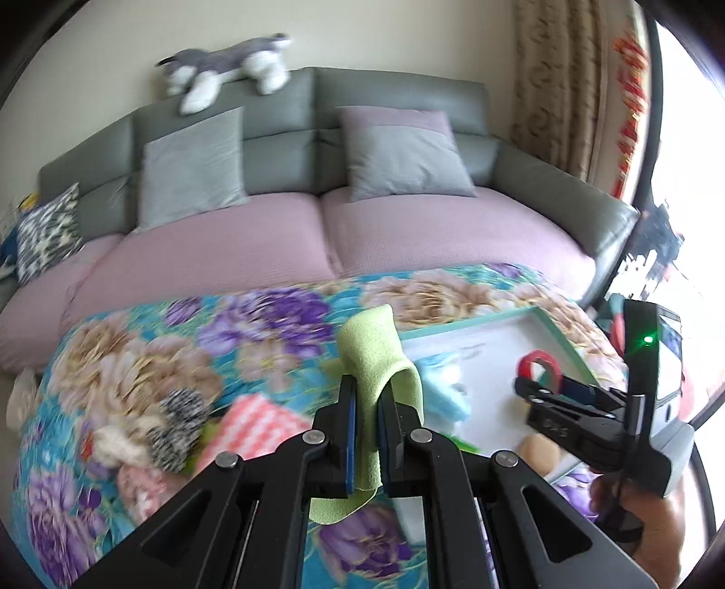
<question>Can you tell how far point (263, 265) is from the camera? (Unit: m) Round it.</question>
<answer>Roughly 0.51 meters</answer>
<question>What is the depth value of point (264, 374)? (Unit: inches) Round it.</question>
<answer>Roughly 13 inches</answer>
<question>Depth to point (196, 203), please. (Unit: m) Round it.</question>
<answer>Roughly 0.69 meters</answer>
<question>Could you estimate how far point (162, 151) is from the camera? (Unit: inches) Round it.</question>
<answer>Roughly 26 inches</answer>
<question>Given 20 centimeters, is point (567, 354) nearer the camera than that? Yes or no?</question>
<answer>No</answer>
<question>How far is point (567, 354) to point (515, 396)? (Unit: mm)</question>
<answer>Roughly 117 millimeters</answer>
